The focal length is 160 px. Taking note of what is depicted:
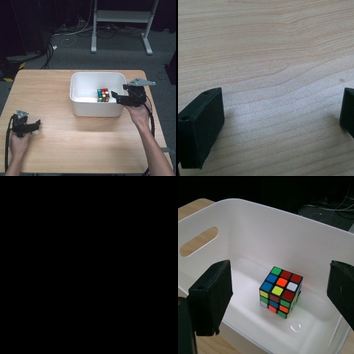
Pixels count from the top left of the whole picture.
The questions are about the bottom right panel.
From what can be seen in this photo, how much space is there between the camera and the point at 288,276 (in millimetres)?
273

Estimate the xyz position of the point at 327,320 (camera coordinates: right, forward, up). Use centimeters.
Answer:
(10.9, 28.0, -9.7)

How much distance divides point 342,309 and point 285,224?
200mm

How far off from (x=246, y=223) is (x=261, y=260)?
0.284 feet

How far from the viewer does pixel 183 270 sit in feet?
0.91

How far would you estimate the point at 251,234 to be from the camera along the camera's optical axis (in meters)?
0.32

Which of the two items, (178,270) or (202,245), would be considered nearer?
(178,270)

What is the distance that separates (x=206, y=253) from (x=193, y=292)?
0.26 m

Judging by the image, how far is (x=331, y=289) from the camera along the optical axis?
0.325 ft

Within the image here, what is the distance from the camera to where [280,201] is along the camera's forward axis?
1544 millimetres

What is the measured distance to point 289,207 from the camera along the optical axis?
1.67m

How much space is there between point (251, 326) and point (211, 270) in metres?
0.22

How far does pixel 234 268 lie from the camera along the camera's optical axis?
14.42 inches

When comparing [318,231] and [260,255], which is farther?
[260,255]

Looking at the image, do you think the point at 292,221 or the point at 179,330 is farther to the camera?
the point at 292,221

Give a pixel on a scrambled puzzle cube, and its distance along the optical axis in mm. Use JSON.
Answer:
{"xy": [280, 291], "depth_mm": 254}

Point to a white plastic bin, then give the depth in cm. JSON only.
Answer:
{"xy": [347, 239], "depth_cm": 21.5}

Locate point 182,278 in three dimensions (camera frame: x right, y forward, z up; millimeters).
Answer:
(-146, 276, -21)

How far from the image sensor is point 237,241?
1.128ft
